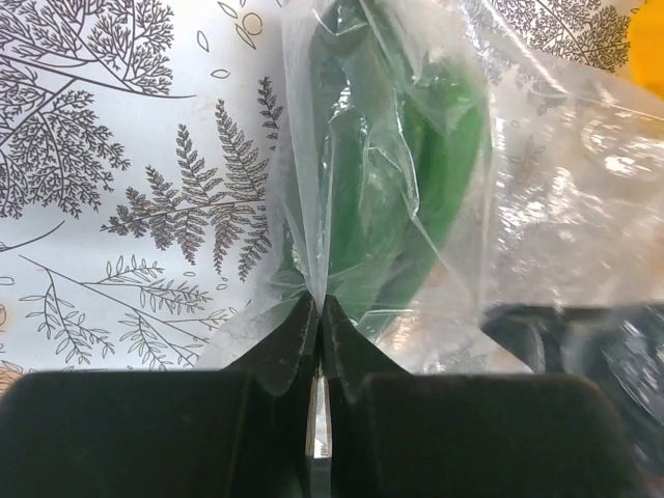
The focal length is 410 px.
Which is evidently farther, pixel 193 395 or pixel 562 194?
pixel 562 194

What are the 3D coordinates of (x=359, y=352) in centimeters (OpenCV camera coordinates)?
(0.8, 2.2, 8.9)

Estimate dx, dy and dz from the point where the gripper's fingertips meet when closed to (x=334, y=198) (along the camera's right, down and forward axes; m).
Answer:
(0.006, -0.039, 0.010)

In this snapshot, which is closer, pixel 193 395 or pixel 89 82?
pixel 193 395

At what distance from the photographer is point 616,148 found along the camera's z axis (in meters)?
0.234

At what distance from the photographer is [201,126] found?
0.525ft

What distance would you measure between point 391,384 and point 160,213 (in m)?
0.159

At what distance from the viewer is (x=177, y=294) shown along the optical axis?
19.0cm

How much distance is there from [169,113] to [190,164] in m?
0.021

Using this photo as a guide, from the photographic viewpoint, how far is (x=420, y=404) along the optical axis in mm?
32

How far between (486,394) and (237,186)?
0.517 ft

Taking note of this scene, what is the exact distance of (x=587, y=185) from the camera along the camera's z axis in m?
0.241

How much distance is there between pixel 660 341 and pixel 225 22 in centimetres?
20.4

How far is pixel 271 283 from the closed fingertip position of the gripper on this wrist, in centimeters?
6.1

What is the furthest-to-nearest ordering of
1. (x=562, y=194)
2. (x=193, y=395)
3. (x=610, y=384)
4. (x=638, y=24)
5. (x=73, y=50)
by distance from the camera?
1. (x=562, y=194)
2. (x=638, y=24)
3. (x=610, y=384)
4. (x=73, y=50)
5. (x=193, y=395)

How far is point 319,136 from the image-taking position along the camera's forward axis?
0.523 feet

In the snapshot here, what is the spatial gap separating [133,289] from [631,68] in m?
0.278

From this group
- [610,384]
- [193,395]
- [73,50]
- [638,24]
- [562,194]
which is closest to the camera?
[193,395]

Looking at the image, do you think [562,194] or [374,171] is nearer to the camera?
[374,171]

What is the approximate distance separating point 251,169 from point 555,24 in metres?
0.159

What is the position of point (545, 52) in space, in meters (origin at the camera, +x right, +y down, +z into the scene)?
(0.107, -0.097, 0.195)

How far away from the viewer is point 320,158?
6.33 inches

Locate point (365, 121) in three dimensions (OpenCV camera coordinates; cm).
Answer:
(1.6, -5.2, 16.0)

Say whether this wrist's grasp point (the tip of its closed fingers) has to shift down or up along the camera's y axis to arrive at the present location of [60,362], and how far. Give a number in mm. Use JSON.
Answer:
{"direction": "down", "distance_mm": 33}

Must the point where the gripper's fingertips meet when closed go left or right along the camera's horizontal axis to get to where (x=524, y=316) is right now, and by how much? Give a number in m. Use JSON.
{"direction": "right", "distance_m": 0.091}

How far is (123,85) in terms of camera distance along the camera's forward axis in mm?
145

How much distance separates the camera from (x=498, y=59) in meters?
0.189
